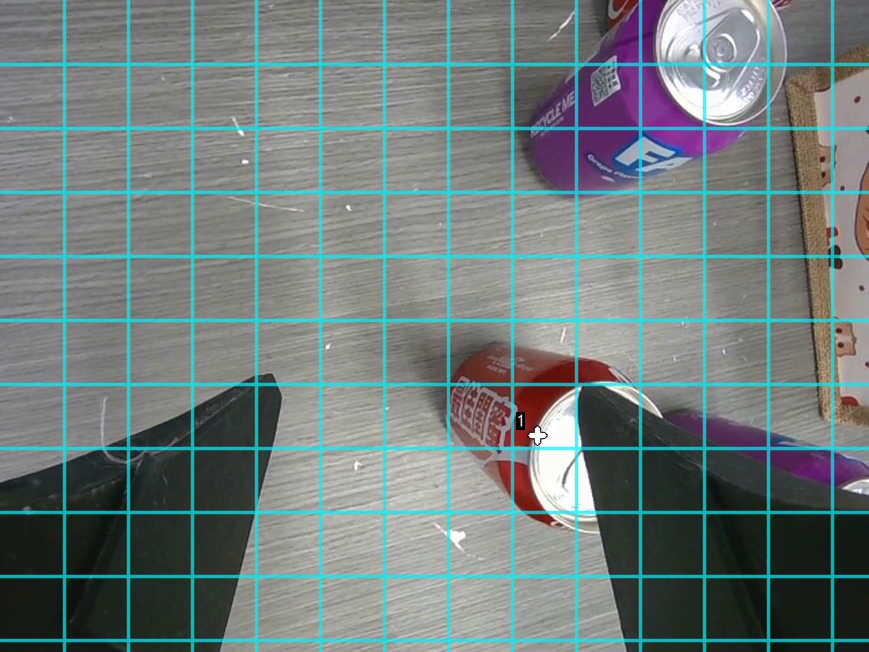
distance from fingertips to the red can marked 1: 5.0cm
